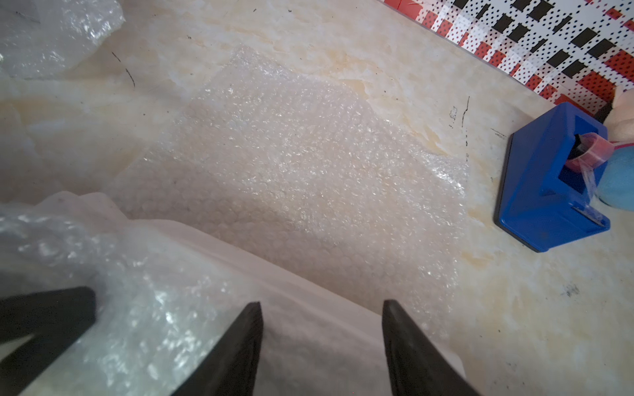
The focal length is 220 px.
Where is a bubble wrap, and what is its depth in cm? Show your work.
Location: (278, 167)
Opposite edges: (173, 126), (457, 237)
Span in pixels = sqrt((457 - 173)^2 + (237 - 126)^2) = 305 px
Real span: about 31.3 cm
Depth = focal length * real span / span in pixels = 220 * 31.3 / 305 = 22.6 cm
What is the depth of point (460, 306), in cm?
21.5
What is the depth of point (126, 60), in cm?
23.2
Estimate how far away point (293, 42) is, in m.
0.301
